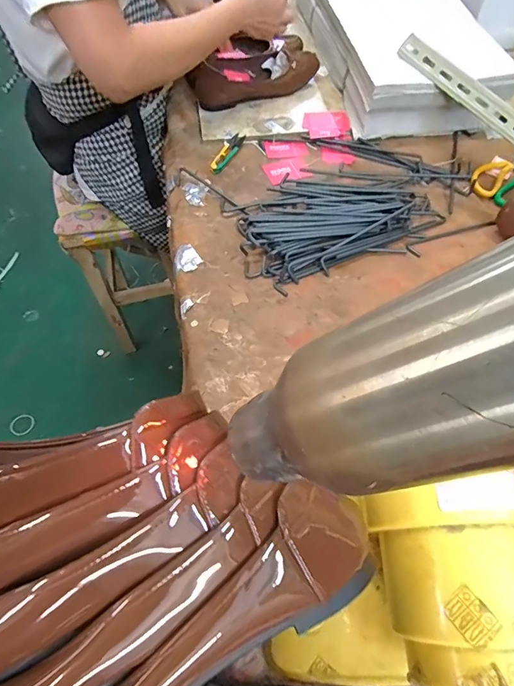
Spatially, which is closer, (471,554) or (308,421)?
(308,421)

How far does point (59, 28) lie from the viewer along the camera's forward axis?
0.531 meters

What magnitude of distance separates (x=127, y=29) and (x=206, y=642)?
2.218 feet

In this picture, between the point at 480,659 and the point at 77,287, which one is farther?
the point at 77,287

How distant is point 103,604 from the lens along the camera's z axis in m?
0.193

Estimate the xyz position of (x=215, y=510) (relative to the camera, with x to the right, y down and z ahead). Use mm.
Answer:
(-21, 88, 205)

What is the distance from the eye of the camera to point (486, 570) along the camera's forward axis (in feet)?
0.738

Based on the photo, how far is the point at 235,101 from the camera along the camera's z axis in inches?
29.85

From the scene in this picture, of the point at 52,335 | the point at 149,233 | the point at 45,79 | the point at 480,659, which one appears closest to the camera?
the point at 480,659

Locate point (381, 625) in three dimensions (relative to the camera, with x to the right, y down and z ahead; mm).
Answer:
(100, 226, 308)

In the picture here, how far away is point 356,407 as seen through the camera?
0.393 feet

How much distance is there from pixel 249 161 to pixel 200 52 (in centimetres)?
16.8

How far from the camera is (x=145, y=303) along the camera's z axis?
4.532 feet

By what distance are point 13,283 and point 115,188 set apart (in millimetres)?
905

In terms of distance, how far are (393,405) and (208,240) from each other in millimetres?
548

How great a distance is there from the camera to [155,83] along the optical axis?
1.984 ft

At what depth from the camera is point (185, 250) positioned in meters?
0.612

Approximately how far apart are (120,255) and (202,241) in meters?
0.877

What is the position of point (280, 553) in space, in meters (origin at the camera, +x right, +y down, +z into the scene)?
(0.012, 0.110, 0.204)

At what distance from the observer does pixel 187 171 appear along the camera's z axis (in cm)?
66.6

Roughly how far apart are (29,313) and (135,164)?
868 mm

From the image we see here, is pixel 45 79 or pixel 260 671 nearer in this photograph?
pixel 260 671

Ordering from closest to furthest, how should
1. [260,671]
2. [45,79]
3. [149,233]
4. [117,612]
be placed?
[117,612]
[260,671]
[45,79]
[149,233]
